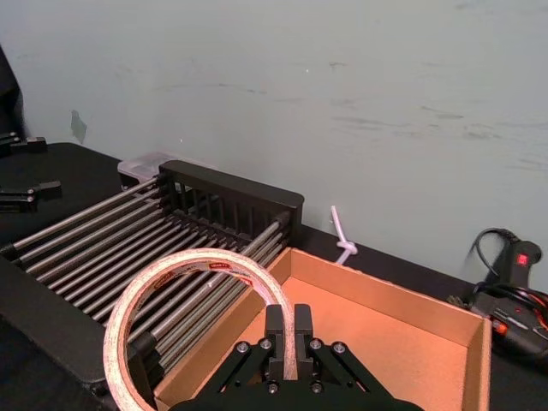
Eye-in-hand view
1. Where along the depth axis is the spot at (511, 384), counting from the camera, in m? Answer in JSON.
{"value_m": 0.278}
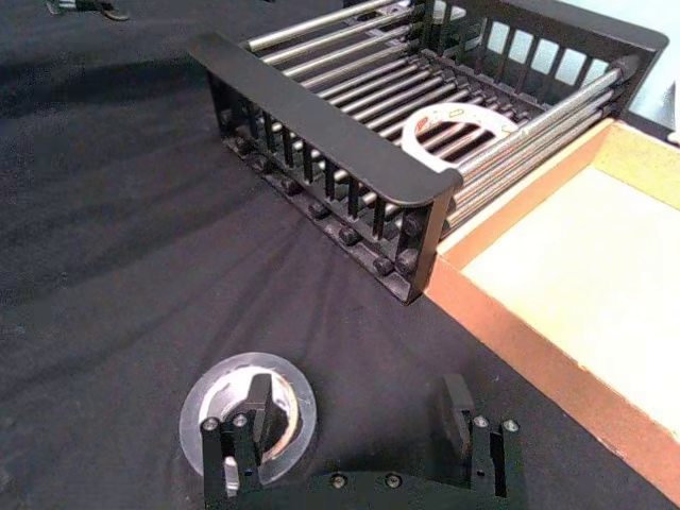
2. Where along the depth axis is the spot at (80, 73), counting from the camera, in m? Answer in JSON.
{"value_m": 0.434}
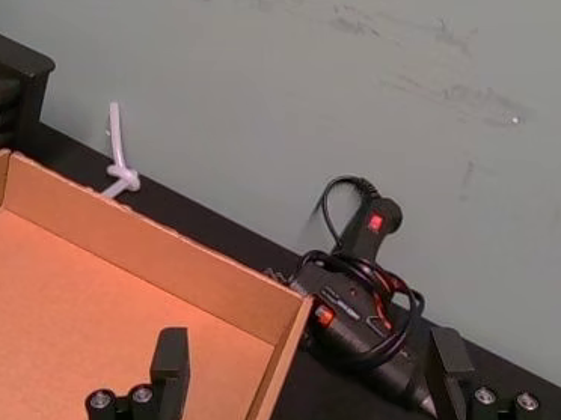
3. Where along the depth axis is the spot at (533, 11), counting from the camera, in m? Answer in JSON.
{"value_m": 0.334}
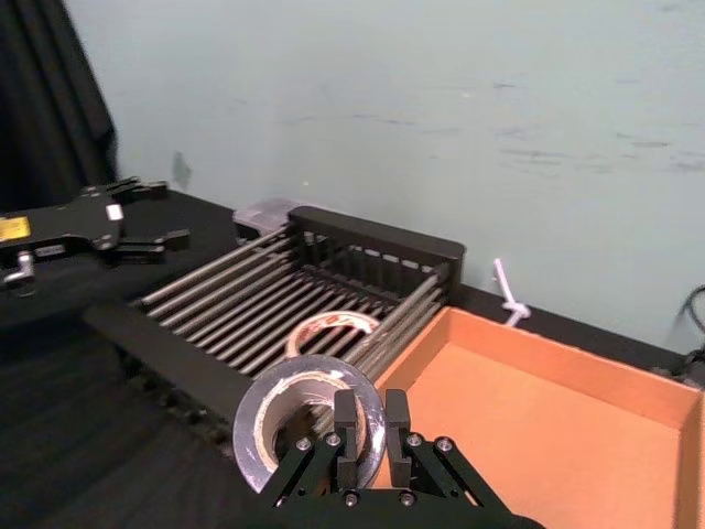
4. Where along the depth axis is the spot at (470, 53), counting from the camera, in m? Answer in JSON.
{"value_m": 0.410}
